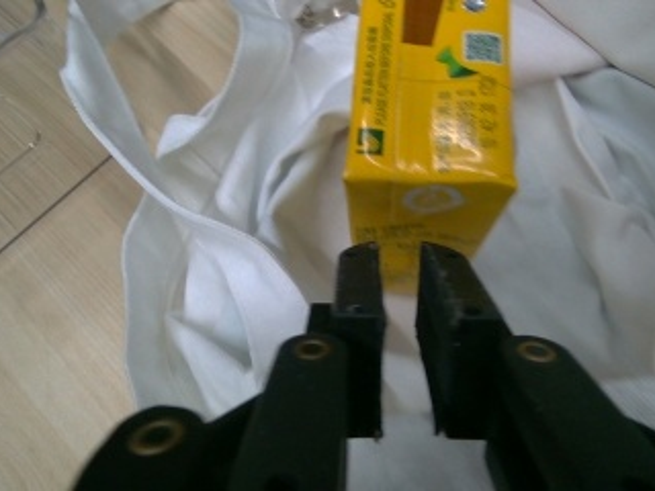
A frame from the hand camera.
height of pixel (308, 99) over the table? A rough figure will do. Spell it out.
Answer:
One inch
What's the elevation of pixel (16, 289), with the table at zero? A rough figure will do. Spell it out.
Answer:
Zero inches
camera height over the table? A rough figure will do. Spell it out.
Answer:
Eight inches
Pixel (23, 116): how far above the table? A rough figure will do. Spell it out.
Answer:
Zero inches
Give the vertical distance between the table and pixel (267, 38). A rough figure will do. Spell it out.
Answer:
Two inches
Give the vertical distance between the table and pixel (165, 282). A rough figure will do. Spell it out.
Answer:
One inch
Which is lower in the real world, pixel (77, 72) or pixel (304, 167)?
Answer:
Pixel (304, 167)
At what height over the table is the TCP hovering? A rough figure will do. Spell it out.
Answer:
Four inches
